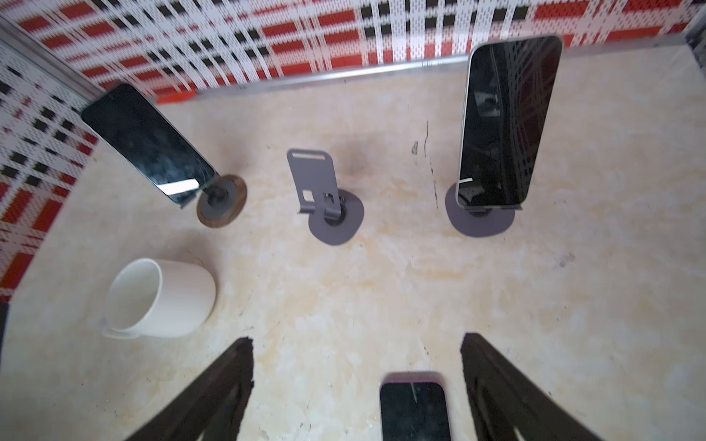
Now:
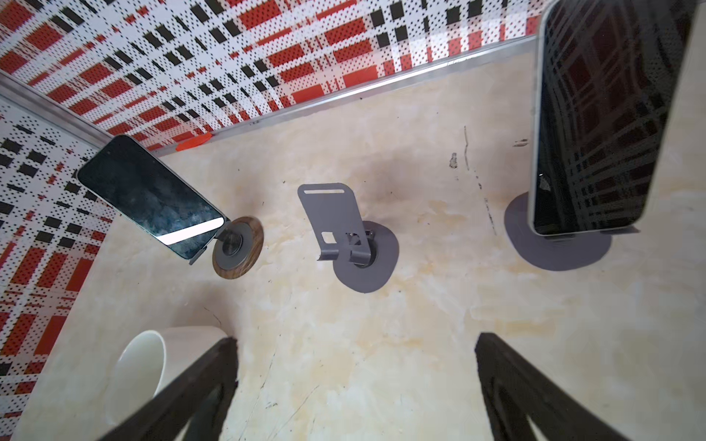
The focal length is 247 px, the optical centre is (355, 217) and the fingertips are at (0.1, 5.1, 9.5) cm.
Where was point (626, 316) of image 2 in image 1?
[513, 269]
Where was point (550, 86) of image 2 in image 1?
[477, 101]
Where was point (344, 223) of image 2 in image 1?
[322, 186]
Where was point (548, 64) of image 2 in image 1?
[475, 84]
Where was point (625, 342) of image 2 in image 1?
[509, 286]
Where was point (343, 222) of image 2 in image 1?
[321, 185]
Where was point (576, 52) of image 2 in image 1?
[494, 79]
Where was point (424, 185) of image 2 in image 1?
[390, 165]
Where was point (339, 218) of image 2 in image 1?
[319, 181]
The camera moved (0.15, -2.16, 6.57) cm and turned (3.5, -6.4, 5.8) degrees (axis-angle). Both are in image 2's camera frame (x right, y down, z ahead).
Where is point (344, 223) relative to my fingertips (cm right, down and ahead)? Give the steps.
In image 1: (322, 186)
Lens distortion: small, but non-square pixels can throw off triangulation
Depth ≈ 23.7 cm
Right of the camera = (x − centre x) × depth / focal length = (344 − 355) × 23.7 / 247 = -1.1 cm
Down from the camera = (y − centre y) × depth / focal length = (223 − 217) × 23.7 / 247 = 0.6 cm
Offset = (right, down, depth) − fingertips = (-1.1, 0.6, 23.7) − (0.1, 5.1, 9.5) = (-1.2, -4.5, 14.2) cm
Between the fingers? no
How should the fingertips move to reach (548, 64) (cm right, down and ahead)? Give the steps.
In image 1: (475, 84)
Lens distortion: small
Corrected for the turn = (475, 84) rotated by (-3.5, 6.4, -5.8) degrees = (492, 83)
Shift in x = 492 − 548 = -56 px
Pixels from centre = 492 − 355 = 137 px
Depth = (focal length × move right − pixels from centre × move ahead) / shift = (247 × 0.15 − 137 × 6.57) / (-56) = (37.05 − 900.09) / (-56) = -863.04 / (-56) = 15.4 cm
Right of the camera ≈ 12.0 cm
Down from the camera ≈ -8.9 cm
Offset = (right, down, depth) − fingertips = (12.0, -8.9, 15.4) − (0.1, 5.1, 9.5) = (11.9, -14.0, 5.9) cm
Between the fingers? no
